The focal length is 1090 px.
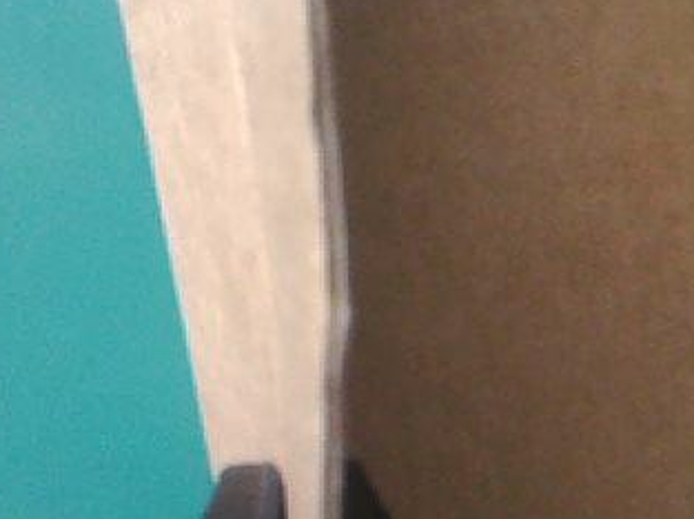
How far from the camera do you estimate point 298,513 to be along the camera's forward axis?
10.4cm

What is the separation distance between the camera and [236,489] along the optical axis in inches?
4.24

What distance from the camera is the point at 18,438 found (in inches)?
20.32

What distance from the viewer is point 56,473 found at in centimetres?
50.3

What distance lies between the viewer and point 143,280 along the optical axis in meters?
0.419

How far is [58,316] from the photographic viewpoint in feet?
1.523
